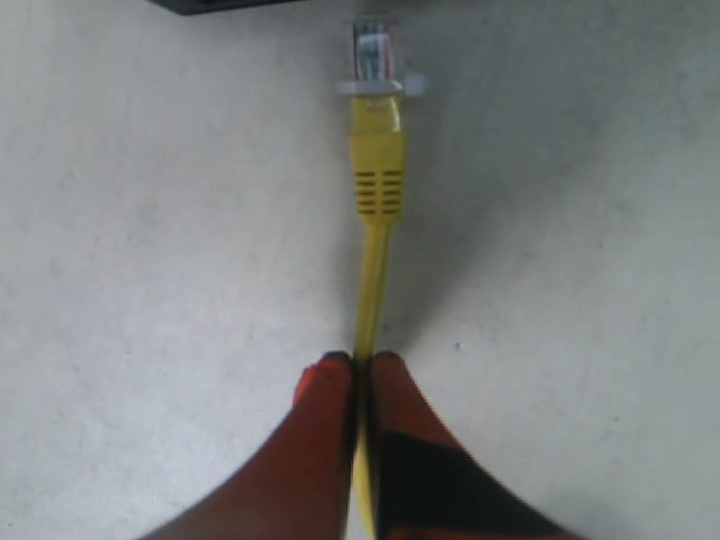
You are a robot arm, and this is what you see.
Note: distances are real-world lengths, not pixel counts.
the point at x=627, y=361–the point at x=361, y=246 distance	7.2 cm
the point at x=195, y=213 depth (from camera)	12.6 cm
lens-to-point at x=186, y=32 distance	11.7 cm
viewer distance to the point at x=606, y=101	12.3 cm
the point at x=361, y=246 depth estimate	12.9 cm
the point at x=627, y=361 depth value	13.8 cm
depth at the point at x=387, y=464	7.5 cm
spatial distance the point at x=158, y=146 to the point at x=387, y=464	8.5 cm
